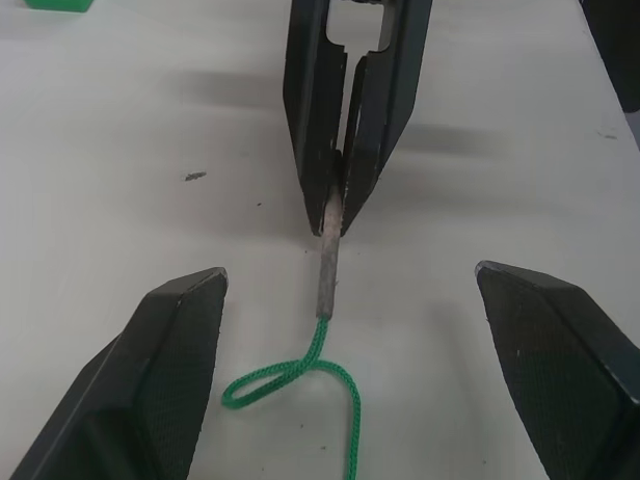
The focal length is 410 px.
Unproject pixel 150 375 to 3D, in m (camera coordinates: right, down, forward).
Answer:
(-0.025, 0.020, 0.060)

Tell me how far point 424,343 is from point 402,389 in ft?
0.046

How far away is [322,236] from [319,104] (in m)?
0.037

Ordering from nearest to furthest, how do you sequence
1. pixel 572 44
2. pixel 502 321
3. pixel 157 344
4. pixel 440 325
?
pixel 157 344 → pixel 502 321 → pixel 440 325 → pixel 572 44

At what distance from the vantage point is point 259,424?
0.333 feet

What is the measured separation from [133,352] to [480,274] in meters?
0.078

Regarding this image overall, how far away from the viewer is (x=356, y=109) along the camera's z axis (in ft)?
0.339

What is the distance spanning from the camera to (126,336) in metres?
0.066

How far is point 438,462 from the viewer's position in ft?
0.319

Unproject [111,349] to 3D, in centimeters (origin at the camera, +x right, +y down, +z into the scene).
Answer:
(-3.3, 1.7, 6.4)

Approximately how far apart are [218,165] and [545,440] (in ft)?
0.386

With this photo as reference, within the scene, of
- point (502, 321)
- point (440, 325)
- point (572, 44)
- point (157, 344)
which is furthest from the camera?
point (572, 44)

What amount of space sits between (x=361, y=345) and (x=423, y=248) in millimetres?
36

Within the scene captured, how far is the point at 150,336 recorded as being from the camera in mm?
66

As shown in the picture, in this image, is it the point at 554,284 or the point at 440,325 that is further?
the point at 440,325

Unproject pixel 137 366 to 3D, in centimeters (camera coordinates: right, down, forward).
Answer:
(-2.7, 1.9, 6.1)

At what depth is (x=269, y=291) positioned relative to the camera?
11.8 centimetres

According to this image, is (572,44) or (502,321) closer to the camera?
(502,321)

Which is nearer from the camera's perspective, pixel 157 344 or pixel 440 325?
pixel 157 344

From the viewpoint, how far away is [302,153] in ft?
0.349

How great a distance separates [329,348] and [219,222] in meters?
0.052

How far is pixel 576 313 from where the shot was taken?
2.74 inches

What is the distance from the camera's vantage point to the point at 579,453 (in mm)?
64
